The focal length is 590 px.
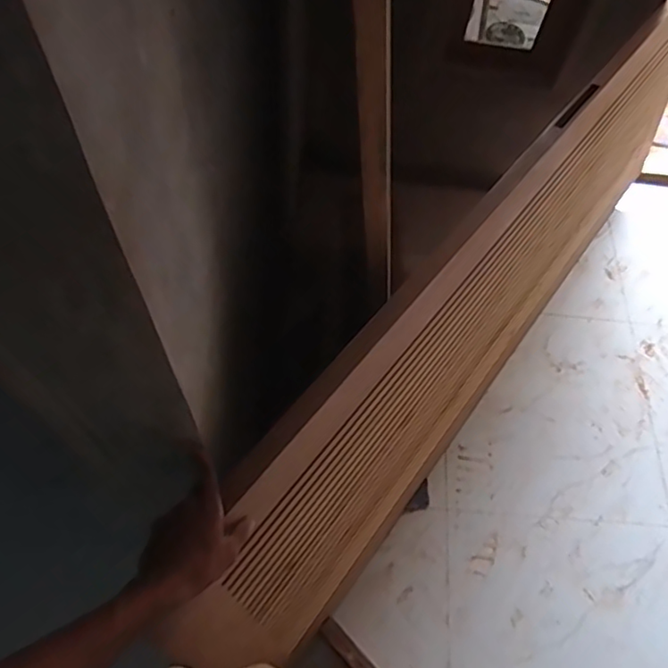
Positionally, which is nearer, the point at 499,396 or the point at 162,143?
the point at 162,143

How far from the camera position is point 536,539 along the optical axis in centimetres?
143.5

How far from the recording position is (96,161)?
0.994 feet

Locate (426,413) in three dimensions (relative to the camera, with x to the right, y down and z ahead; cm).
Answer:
(18.7, 15.1, 119.4)

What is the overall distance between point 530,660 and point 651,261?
3.878 feet

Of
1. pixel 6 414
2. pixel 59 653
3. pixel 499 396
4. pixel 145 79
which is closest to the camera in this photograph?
pixel 145 79

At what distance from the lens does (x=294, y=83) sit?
1255 mm

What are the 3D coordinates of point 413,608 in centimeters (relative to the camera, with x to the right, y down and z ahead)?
(17.8, 58.9, 136.7)

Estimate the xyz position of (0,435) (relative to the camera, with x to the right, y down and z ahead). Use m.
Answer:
(-0.721, 0.210, 1.387)

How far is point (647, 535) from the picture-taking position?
4.726 ft

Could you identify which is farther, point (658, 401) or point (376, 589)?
point (658, 401)

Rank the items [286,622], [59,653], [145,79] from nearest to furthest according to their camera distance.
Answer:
1. [145,79]
2. [59,653]
3. [286,622]

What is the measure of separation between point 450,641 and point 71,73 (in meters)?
1.379

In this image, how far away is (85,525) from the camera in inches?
58.47

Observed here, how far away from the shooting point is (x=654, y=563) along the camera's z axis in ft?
4.627

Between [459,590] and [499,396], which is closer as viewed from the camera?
[459,590]

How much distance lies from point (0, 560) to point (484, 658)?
1.067 metres

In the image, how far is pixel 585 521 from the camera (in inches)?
57.13

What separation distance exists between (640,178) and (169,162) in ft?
6.336

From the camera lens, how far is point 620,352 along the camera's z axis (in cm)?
164.7

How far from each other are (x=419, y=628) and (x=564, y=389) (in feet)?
2.285

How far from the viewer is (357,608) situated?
4.463 feet

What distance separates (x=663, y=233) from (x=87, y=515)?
182.6 centimetres
